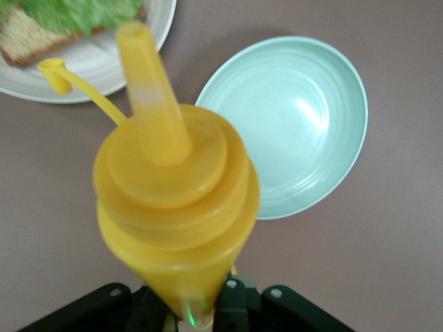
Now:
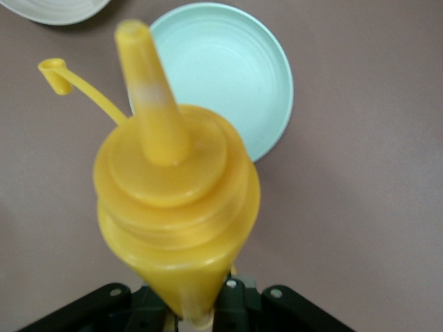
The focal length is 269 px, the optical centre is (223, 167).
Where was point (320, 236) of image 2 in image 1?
[385, 236]
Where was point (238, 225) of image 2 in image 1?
moved
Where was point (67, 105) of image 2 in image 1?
hidden
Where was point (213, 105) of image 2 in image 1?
[276, 144]
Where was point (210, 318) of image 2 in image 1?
moved
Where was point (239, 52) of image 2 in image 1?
[301, 81]
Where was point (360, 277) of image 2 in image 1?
[420, 260]
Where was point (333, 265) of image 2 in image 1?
[397, 258]
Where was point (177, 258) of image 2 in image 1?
moved
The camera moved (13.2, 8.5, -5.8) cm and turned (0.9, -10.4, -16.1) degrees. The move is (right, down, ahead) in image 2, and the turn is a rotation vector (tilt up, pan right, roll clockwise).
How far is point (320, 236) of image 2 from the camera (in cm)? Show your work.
Match in image 1: (385, 236)
Lens distortion: small
Without the rotation = (385, 236) rotated by (-0.9, 10.4, 16.1) degrees = (430, 306)
Disparity in x = 430 - 320 = 110 px
Pixels from centre = 430 - 223 = 207 px
Depth = (focal length * move right - pixels from centre * move ahead) / disparity = (269 * 13.2 - 207 * (-5.8)) / 110 = (3550.8 - (-1200.6)) / 110 = 4751.4 / 110 = 43.2 cm
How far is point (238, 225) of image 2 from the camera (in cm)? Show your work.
Match in image 1: it moved, so can't triangulate
Depth by eye ~ 7.0 cm
